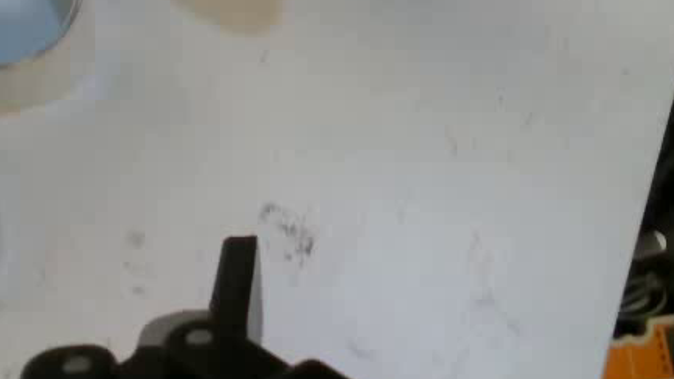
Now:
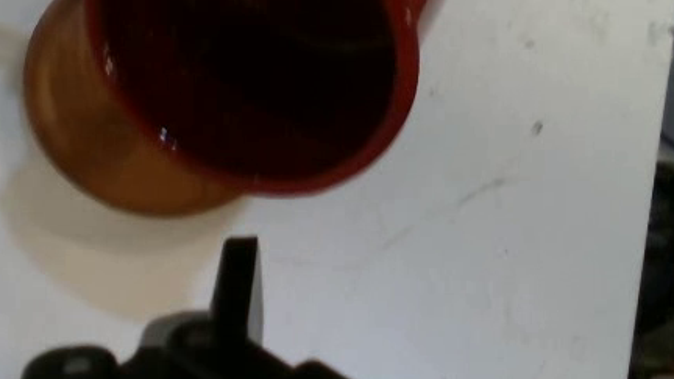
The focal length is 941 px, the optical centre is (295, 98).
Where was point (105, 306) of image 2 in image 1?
[206, 15]
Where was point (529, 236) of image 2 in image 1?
out of view
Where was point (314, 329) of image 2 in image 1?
[388, 48]
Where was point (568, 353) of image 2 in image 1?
[618, 83]
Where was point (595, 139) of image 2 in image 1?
out of view
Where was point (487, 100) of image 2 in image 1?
out of view
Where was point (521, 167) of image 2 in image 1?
out of view
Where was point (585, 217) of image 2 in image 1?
out of view
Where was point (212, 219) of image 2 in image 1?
out of view
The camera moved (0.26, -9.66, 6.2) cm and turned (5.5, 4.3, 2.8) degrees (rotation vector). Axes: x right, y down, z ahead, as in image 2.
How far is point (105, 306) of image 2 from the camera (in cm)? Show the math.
In image 1: (206, 15)
Lens distortion: small
With the camera's turn undone = (206, 15) rotated by (-5.5, -4.3, -2.8) degrees = (133, 111)
Parallax in y = 111 − 306 = -195 px
Pixels from centre = 111 − 98 = 13 px
Depth = (focal length × move down − pixels from centre × move ahead) ÷ parallax = (941 × (-9.66) − 13 × 6.2) ÷ (-195) = (-9090.06 − 80.6) ÷ (-195) = -9170.66 ÷ (-195) = 47.0 cm
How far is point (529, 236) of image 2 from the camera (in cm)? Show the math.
In image 1: out of view, so can't triangulate
Depth ≈ 51.3 cm
